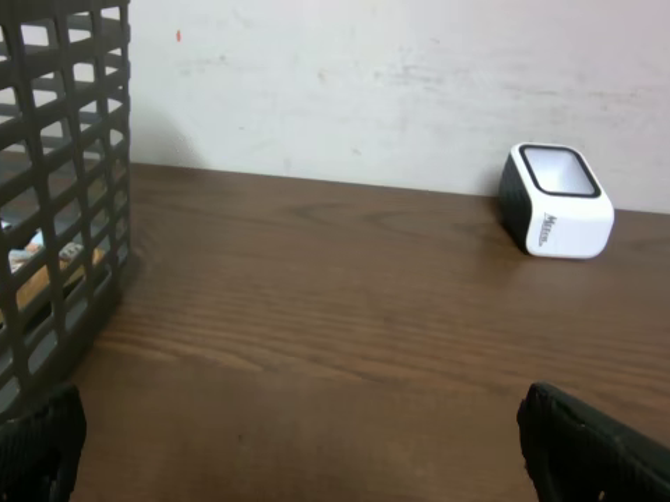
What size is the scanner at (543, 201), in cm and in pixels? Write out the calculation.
Physical span ≈ 12.2 cm
Edge pixels: (496, 201), (610, 201)
Span in pixels = 610 - 496 = 114 px
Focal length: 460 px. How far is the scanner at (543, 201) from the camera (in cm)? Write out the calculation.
Distance from the camera = focal length * physical span / span in pixels = 460 * 12.2 / 114 = 49.2 cm
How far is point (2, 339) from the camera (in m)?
0.217
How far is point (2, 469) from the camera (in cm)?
7.5
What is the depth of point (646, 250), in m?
0.510
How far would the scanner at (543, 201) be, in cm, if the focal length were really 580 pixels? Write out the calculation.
Distance from the camera = focal length * physical span / span in pixels = 580 * 12.2 / 114 = 62.1 cm
